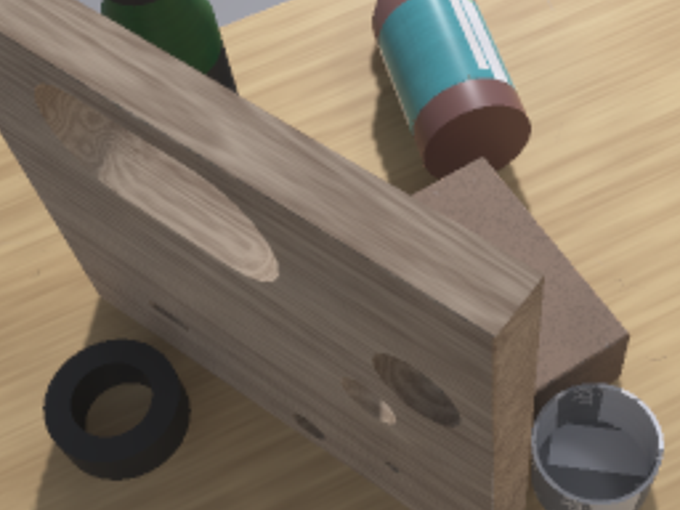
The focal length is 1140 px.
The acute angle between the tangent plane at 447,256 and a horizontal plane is 0 degrees.
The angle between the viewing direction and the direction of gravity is 33 degrees.
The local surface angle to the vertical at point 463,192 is 90 degrees.
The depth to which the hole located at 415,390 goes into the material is 0.9 cm.
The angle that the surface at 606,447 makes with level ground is 0 degrees.
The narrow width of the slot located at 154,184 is 4.9 cm.
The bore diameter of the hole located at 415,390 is 3.2 cm.
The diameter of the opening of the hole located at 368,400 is 2.2 cm.
